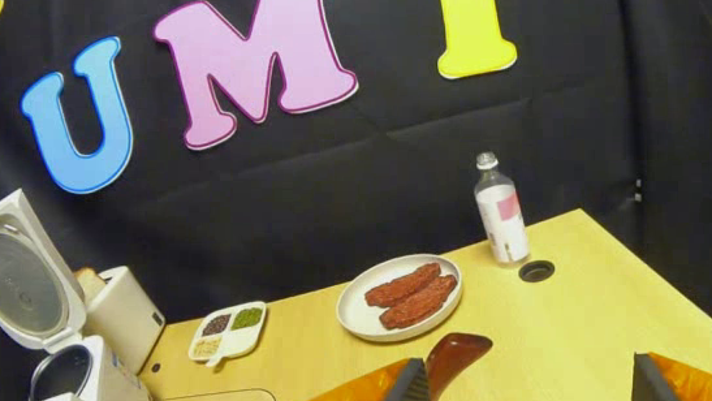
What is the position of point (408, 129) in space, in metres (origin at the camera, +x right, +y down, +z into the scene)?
(0.095, -0.150, 0.775)

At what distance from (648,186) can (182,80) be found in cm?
105.3

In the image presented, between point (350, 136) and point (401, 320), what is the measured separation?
0.394m

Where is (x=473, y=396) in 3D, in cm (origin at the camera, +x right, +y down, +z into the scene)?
(10.6, 24.2, 39.7)

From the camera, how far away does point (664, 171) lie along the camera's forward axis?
73.2 cm

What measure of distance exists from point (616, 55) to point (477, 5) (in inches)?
13.47

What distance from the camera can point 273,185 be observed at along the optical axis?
2.661ft

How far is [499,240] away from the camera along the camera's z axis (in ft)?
1.922

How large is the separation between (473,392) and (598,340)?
6.14 inches

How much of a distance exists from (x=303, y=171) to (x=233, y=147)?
15.1 cm

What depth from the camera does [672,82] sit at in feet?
2.087

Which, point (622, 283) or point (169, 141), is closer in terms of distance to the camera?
point (622, 283)

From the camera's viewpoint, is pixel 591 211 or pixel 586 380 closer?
pixel 586 380

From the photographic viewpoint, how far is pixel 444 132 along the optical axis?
2.550ft

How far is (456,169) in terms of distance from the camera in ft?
2.633

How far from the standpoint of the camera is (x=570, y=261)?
54.4cm

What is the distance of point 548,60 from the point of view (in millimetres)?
730

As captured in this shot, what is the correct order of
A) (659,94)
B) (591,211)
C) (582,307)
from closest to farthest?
(582,307)
(659,94)
(591,211)

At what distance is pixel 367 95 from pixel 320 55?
124mm

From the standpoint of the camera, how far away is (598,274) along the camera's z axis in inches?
19.24

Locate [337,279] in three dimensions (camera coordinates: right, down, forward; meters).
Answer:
(-0.046, 0.185, 0.877)

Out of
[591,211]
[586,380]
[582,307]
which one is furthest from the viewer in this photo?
[591,211]

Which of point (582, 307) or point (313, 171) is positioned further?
point (313, 171)
